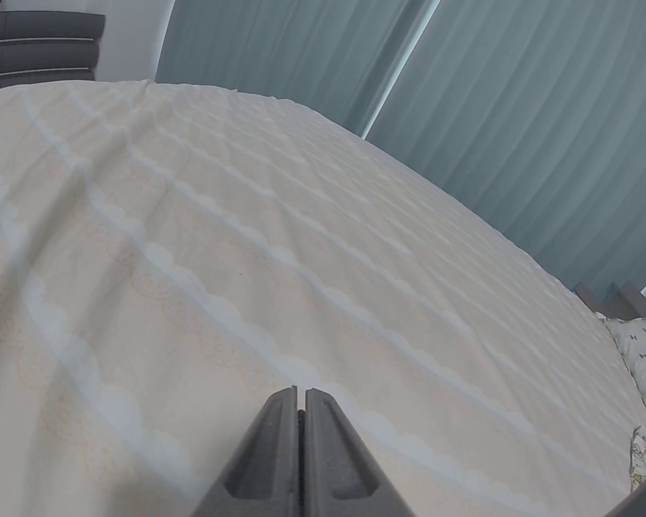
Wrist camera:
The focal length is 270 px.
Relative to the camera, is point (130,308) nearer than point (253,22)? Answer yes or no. yes
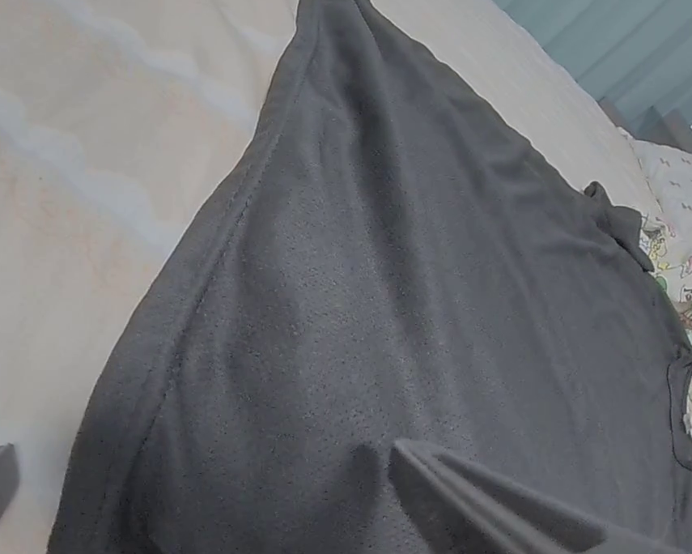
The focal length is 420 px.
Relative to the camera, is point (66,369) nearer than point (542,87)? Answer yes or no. yes
